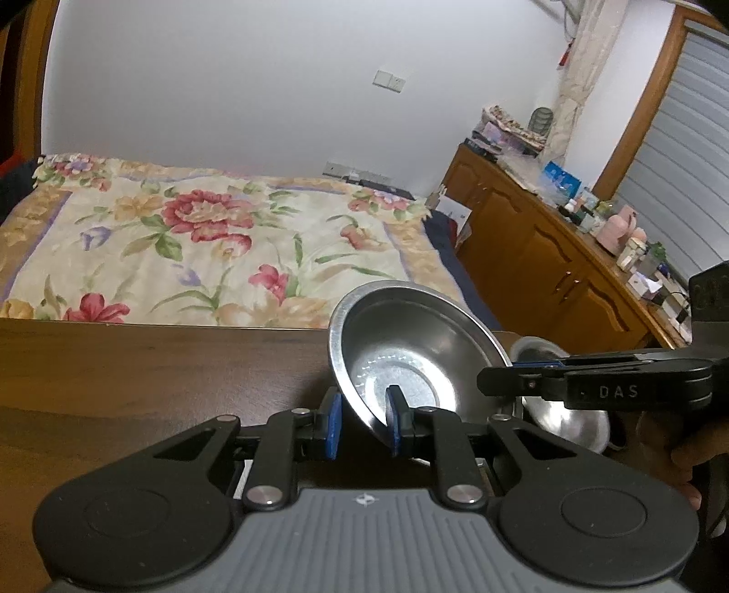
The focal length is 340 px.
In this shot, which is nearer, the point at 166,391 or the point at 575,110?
the point at 166,391

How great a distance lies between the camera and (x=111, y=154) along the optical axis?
4.289 feet

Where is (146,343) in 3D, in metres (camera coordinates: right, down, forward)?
(-0.156, 0.018, 0.203)

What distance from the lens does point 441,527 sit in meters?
0.051

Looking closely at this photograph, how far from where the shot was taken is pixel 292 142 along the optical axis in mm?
1653

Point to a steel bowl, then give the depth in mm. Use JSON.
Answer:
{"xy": [401, 347], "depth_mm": 226}

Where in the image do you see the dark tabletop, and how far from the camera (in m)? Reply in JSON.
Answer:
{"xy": [160, 374], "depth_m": 0.193}

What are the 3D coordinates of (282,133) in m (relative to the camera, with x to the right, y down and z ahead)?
(-0.454, -0.993, 1.596)

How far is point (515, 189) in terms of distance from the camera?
1488 millimetres

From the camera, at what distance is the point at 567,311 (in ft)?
3.962

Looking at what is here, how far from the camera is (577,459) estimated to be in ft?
0.214

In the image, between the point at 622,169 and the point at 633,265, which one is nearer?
the point at 633,265

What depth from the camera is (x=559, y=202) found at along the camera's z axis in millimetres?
1432

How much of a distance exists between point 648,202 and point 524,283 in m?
0.859

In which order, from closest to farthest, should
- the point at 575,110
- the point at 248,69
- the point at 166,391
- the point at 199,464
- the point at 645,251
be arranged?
1. the point at 199,464
2. the point at 166,391
3. the point at 645,251
4. the point at 248,69
5. the point at 575,110

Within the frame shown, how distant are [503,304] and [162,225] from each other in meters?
1.455

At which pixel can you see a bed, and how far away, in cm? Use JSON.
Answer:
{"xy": [205, 237], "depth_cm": 72.2}

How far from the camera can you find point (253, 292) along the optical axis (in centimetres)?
65.9

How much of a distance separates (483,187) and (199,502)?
194.6 cm

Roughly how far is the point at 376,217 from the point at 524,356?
0.883m
